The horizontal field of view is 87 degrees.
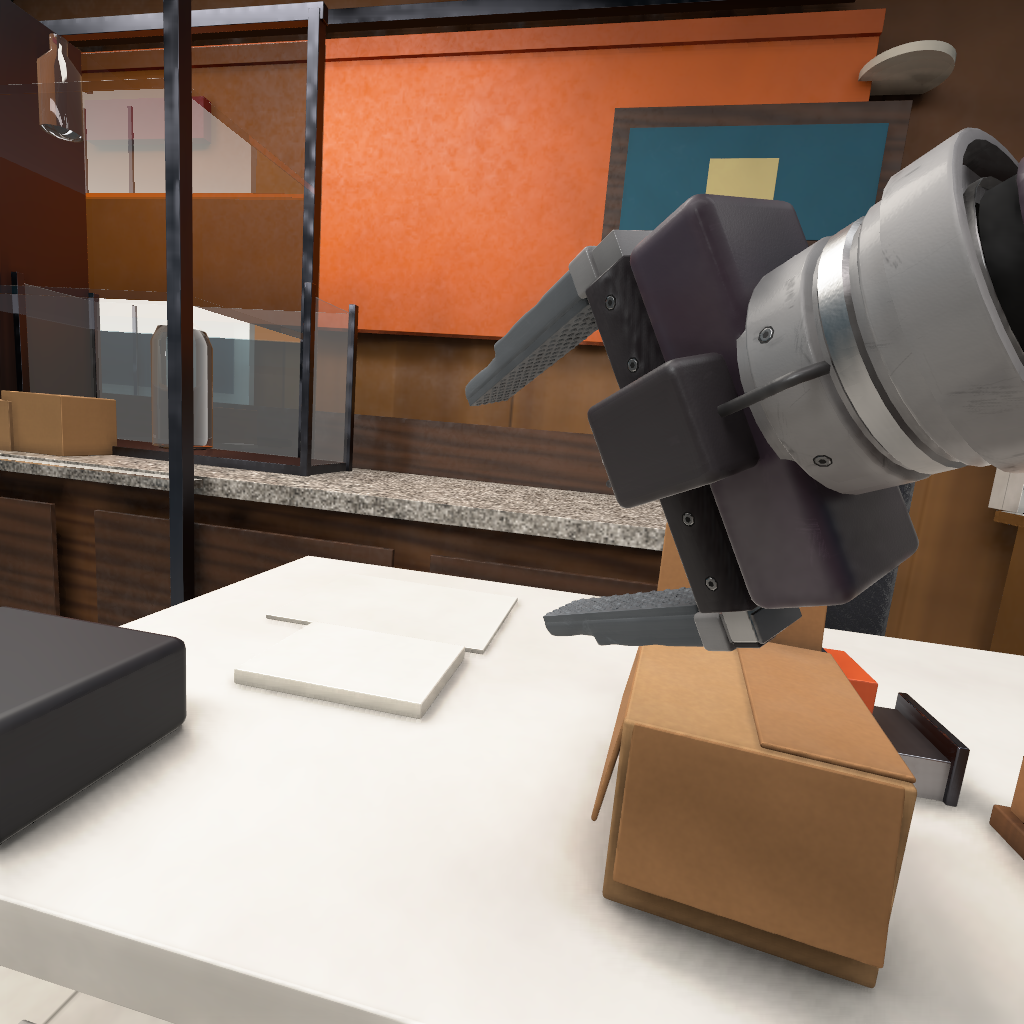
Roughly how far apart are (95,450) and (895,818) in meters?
2.11

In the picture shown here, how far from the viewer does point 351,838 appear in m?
0.39

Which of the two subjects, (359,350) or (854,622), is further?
(359,350)

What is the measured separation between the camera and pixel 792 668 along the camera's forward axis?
1.424 ft

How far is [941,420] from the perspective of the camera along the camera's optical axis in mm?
104

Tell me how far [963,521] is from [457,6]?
9.892 ft

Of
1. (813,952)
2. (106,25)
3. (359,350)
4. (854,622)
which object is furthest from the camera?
(359,350)

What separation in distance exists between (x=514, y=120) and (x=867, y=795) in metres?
2.71

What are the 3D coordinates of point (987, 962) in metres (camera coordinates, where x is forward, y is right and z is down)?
(0.337, 0.298, 0.282)

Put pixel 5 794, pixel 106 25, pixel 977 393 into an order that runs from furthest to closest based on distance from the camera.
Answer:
pixel 106 25, pixel 5 794, pixel 977 393

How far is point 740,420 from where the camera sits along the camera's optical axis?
0.14 metres

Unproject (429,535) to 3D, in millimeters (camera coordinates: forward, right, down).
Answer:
(1415, -217, 62)

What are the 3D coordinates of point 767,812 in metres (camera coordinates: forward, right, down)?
(0.313, 0.149, 0.175)

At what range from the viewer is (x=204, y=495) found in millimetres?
1535

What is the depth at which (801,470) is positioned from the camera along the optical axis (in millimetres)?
133

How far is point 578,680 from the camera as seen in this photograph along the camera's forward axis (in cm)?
67.6

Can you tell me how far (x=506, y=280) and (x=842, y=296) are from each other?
248.5 cm

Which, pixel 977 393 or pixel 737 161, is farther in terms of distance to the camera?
pixel 737 161

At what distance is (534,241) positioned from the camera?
234.5 cm

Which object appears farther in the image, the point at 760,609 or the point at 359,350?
the point at 359,350

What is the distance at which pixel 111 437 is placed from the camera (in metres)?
1.75

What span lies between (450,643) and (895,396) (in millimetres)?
682

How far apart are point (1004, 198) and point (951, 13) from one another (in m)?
3.08
